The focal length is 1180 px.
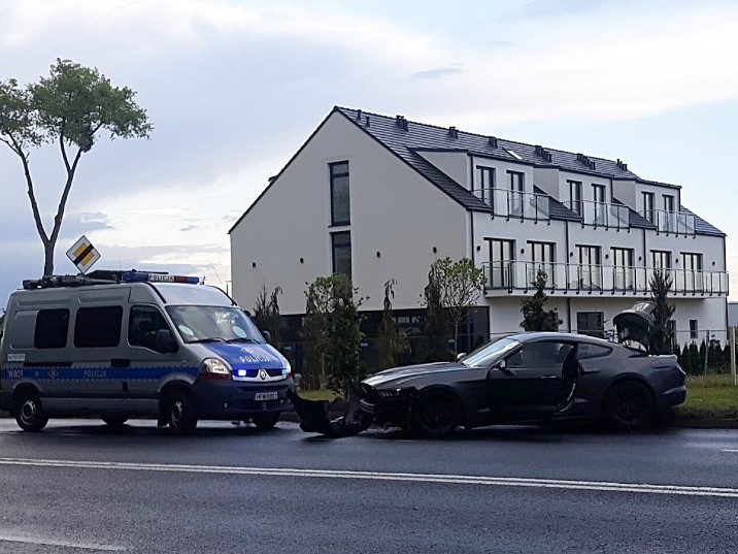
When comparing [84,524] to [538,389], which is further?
[538,389]

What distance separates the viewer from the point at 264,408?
1729cm

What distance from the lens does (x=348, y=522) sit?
9.13 metres

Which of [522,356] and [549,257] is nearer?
[522,356]

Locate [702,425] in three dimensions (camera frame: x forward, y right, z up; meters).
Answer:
(16.55, 4.68, -2.08)

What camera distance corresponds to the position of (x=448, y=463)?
1253cm

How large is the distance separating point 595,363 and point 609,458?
3533 millimetres

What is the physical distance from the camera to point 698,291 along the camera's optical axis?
59269 mm

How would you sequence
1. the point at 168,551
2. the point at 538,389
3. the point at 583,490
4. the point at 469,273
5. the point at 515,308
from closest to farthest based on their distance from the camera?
the point at 168,551, the point at 583,490, the point at 538,389, the point at 469,273, the point at 515,308

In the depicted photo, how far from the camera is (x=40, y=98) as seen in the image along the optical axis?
169 ft

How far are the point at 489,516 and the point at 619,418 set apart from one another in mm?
7247

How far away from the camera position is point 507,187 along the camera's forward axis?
49.2 m

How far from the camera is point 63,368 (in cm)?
1883

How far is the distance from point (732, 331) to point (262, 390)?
13.0 metres

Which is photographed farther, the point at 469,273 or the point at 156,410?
the point at 469,273

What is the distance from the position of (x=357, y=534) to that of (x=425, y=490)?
2092 millimetres

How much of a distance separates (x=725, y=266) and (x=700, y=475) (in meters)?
55.0

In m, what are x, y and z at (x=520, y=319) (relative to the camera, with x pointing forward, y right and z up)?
(48.08, 6.15, -1.72)

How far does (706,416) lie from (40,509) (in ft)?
32.8

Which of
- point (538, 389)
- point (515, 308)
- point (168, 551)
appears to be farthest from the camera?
point (515, 308)

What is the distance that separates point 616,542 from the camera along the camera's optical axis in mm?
8035

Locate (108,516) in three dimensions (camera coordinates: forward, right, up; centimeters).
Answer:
(983, -217, -199)

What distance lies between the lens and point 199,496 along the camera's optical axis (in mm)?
10762
